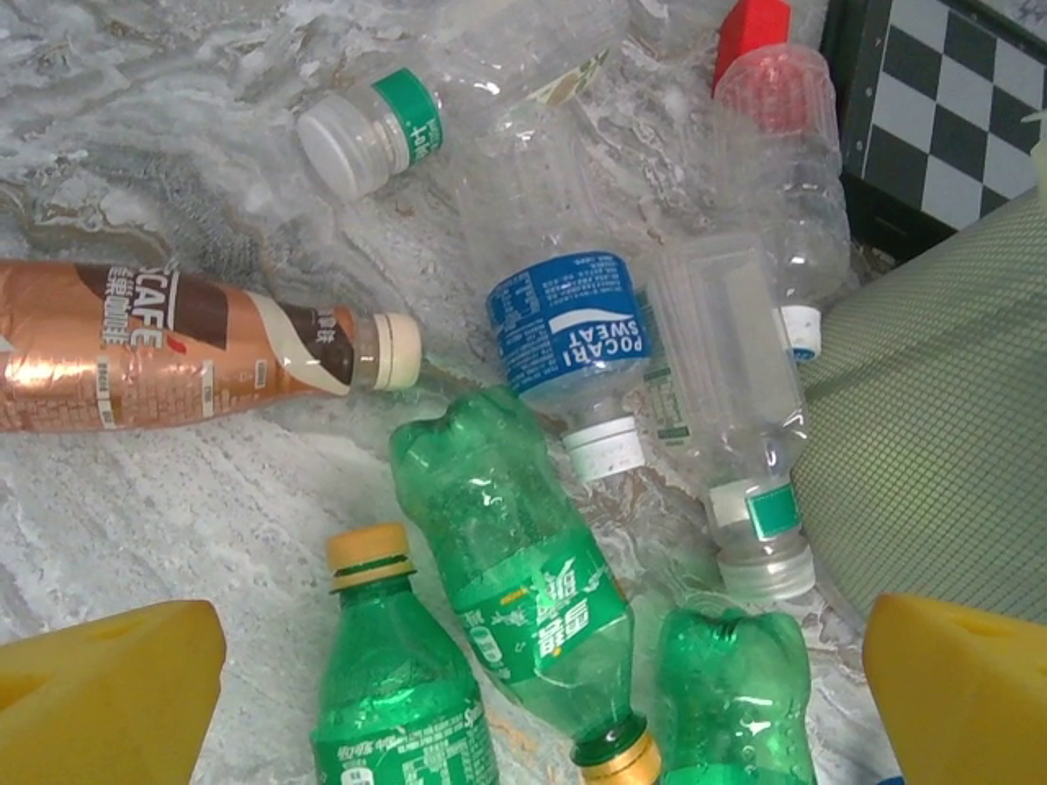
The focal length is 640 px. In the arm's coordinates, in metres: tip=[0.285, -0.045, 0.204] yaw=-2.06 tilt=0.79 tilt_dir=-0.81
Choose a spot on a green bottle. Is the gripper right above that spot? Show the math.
Green bottle: at (540, 605)
Spot straight below the gripper: (414, 604)
Offset right in the picture ≈ 0.041 m
Offset up in the picture ≈ -0.001 m
Picture right, in the arm's axes = (cos(yaw), sin(yaw)) = (cos(-2.06), sin(-2.06)) = (-0.470, -0.883)
Picture up, in the arm's axes = (-sin(yaw), cos(yaw)) = (0.883, -0.470)
Move = offset right * picture right + offset up * picture up = 0.041 * (-0.470, -0.883) + (-0.001) * (0.883, -0.470) = (-0.020, -0.036) m
Target = tip + move = (0.285, -0.045) + (-0.020, -0.036) = (0.265, -0.081) m
Distance to move = sqrt((-0.020)^2 + (-0.036)^2) = 0.041 m
Lined up (within 0.02 m)? 0.041 >= 0.02, so no
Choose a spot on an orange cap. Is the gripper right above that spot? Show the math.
Orange cap: at (377, 547)
Spot straight below the gripper: (414, 604)
Offset right in the picture ≈ -0.015 m
Offset up in the picture ≈ 0.019 m
Picture right, in the arm's axes = (cos(yaw), sin(yaw)) = (cos(-2.06), sin(-2.06)) = (-0.470, -0.883)
Picture up, in the arm's axes = (-sin(yaw), cos(yaw)) = (0.883, -0.470)
Move = offset right * picture right + offset up * picture up = -0.015 * (-0.470, -0.883) + 0.019 * (0.883, -0.470) = (0.024, 0.004) m
Target = tip + move = (0.285, -0.045) + (0.024, 0.004) = (0.309, -0.041) m
Distance to move = sqrt(0.024^2 + 0.004^2) = 0.024 m
Lined up (within 0.02 m)? 0.024 >= 0.02, so no
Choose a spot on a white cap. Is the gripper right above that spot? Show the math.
White cap: at (609, 448)
Spot straight below the gripper: (414, 604)
Offset right in the picture ≈ 0.075 m
Offset up in the picture ≈ 0.060 m
Picture right, in the arm's axes = (cos(yaw), sin(yaw)) = (cos(-2.06), sin(-2.06)) = (-0.470, -0.883)
Picture up, in the arm's axes = (-sin(yaw), cos(yaw)) = (0.883, -0.470)
Move = offset right * picture right + offset up * picture up = 0.075 * (-0.470, -0.883) + 0.060 * (0.883, -0.470) = (0.018, -0.094) m
Target = tip + move = (0.285, -0.045) + (0.018, -0.094) = (0.303, -0.139) m
Distance to move = sqrt(0.018^2 + (-0.094)^2) = 0.096 m
Lined up (within 0.02 m)? 0.096 >= 0.02, so no
